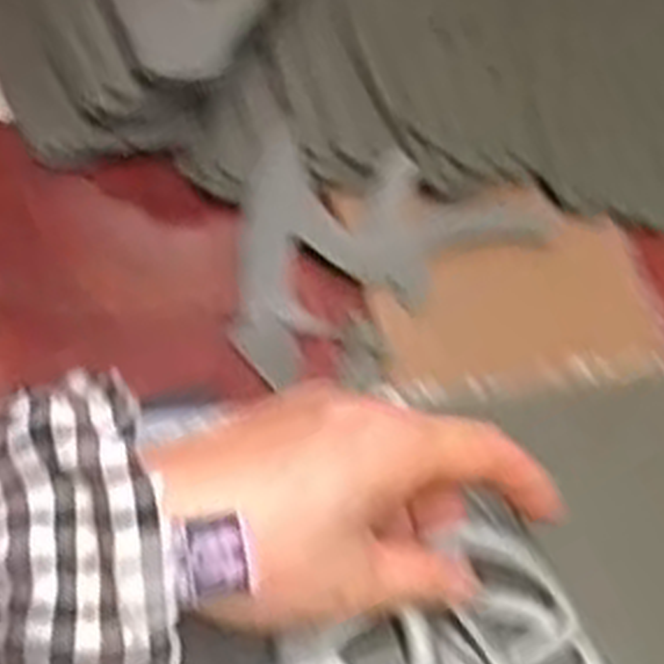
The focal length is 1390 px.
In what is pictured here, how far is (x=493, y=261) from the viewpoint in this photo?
1.917ft

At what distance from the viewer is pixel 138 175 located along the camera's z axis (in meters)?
0.595

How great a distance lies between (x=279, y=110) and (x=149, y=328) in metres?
0.113

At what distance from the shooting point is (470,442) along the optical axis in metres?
0.413

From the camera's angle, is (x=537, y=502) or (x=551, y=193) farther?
(x=551, y=193)

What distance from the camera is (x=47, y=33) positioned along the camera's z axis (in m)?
0.618

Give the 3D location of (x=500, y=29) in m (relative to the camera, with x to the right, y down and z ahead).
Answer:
(0.075, -0.135, 0.627)

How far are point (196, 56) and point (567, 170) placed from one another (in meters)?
0.166

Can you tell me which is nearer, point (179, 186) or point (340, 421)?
point (340, 421)

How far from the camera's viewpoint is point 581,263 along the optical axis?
23.21 inches

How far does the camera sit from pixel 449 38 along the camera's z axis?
2.036 feet

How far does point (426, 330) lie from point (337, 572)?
0.655ft

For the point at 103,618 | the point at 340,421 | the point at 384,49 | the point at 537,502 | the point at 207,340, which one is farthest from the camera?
the point at 384,49

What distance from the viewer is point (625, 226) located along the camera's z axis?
0.601 metres

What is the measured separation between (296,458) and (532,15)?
1.058 ft

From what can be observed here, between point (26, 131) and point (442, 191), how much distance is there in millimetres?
183

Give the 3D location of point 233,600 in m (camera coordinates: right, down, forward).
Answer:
(-0.026, 0.072, 0.368)

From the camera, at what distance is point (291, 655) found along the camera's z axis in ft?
1.420

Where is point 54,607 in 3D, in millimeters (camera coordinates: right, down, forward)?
(-70, 70, 347)

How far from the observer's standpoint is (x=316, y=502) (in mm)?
381

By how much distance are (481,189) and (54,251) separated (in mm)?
181

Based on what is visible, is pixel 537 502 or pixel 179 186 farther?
pixel 179 186

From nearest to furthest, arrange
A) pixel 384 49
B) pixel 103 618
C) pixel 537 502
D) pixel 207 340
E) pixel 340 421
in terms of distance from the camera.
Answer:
1. pixel 103 618
2. pixel 340 421
3. pixel 537 502
4. pixel 207 340
5. pixel 384 49
